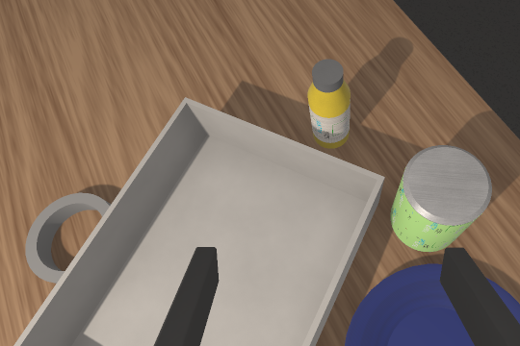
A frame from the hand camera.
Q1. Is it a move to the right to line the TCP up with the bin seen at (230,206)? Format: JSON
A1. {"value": false}

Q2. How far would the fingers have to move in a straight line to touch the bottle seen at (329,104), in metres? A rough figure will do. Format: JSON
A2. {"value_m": 0.31}

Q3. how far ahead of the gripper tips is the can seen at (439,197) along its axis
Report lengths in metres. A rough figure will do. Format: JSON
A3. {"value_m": 0.21}

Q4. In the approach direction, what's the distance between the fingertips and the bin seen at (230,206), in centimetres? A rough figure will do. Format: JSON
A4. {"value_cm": 33}

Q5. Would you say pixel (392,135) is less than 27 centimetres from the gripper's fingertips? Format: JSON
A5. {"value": false}

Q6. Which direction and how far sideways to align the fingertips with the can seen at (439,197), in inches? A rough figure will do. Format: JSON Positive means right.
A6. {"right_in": 4}

